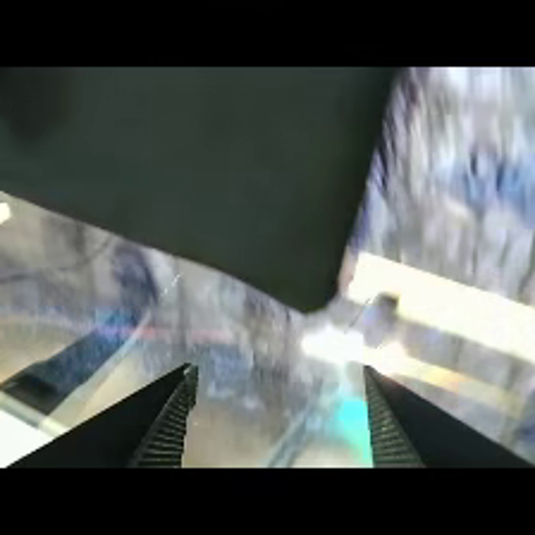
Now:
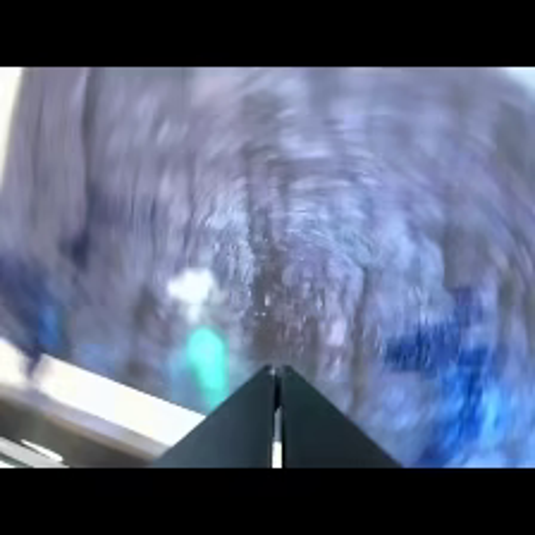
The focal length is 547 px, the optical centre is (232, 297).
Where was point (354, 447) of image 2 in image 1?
on the gripper
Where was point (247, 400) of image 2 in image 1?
on the gripper
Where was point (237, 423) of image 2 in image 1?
on the gripper
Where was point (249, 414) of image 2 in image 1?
on the gripper
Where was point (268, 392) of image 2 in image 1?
on the gripper
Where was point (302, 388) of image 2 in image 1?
on the gripper
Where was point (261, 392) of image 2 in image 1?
on the gripper
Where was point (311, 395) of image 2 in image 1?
on the gripper
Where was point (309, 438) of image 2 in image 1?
on the gripper
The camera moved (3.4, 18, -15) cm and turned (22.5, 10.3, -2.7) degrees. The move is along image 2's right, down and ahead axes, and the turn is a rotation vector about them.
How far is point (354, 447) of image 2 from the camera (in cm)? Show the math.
Match in image 1: it moves with the camera, so can't triangulate
Depth ≈ 11.1 cm
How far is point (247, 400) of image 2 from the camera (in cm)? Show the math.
Match in image 1: it moves with the camera, so can't triangulate
Depth ≈ 13.6 cm
